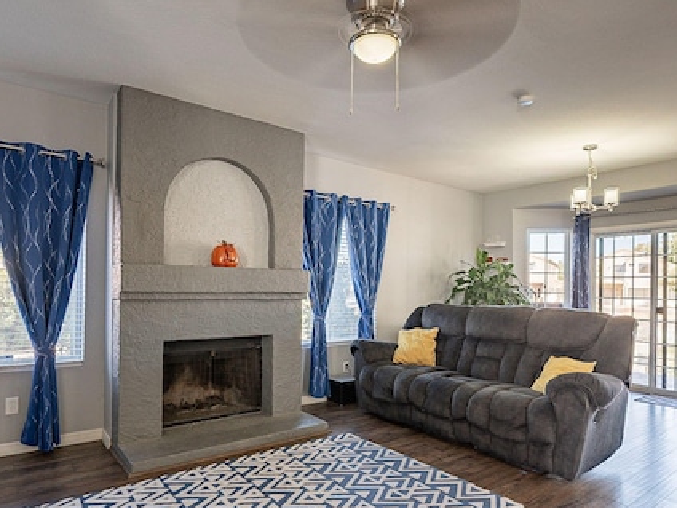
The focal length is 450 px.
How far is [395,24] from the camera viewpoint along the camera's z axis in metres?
2.43

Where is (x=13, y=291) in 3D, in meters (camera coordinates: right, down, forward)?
(-2.38, 0.28, 3.28)

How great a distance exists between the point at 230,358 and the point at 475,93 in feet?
9.67

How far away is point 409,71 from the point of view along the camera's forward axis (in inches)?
122

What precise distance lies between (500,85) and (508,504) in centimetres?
278

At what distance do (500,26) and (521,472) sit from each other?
2.87m

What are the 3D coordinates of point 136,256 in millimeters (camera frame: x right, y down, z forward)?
(-1514, 28, 3385)

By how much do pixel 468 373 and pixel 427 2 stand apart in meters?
3.21

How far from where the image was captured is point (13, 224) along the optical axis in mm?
3317

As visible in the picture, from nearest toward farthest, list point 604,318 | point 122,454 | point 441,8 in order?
point 441,8 → point 122,454 → point 604,318

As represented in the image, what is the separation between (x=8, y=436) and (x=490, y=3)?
423cm

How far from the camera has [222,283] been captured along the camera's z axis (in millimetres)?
3732

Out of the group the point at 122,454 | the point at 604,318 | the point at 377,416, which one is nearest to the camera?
the point at 122,454

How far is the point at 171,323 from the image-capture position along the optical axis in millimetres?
3508

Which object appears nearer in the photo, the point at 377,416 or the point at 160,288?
the point at 160,288

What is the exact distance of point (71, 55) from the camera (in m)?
2.98

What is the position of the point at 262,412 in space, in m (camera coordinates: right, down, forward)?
(-0.69, 1.46, 4.02)

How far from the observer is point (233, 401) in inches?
157

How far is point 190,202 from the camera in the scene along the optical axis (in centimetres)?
382

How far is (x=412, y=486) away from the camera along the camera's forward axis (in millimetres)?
2811

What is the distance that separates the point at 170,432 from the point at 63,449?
792 mm

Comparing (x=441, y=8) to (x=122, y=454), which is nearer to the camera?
(x=441, y=8)
